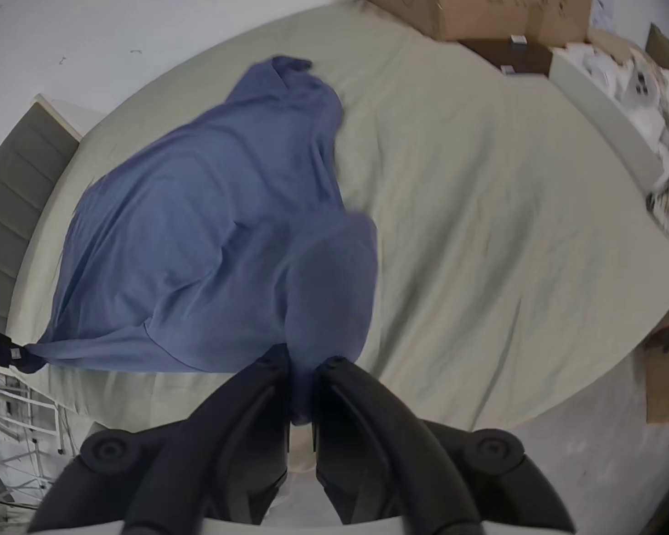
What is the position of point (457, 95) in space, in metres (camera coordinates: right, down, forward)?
(0.205, -0.262, 0.323)

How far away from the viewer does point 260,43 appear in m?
0.56

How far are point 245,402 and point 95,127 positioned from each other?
137.6 cm

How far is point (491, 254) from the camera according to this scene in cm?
22.9

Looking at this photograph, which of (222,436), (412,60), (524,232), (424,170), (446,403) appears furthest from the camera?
(412,60)

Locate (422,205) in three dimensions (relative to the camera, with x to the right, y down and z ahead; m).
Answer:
(0.094, -0.063, 0.262)

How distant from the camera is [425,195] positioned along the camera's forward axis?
0.870 feet

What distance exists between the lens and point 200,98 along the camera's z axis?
463 mm

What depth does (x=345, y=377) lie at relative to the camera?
0.276 feet

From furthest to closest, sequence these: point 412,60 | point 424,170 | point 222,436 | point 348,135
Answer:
point 412,60 → point 348,135 → point 424,170 → point 222,436

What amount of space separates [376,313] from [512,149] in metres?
0.28

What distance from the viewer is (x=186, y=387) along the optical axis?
0.22 m

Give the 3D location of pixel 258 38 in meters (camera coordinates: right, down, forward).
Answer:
(-0.226, -0.749, 0.594)

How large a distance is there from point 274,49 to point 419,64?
0.40 metres

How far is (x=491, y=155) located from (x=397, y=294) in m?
0.22

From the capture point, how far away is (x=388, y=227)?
0.26 metres

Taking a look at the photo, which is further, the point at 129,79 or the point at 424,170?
the point at 129,79

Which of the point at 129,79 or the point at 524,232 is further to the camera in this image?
the point at 129,79

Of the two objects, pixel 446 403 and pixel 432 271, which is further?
pixel 432 271

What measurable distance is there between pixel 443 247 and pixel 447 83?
31.1 cm

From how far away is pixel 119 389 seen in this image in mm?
230

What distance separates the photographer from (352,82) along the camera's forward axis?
36.8cm

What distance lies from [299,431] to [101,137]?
1.06m
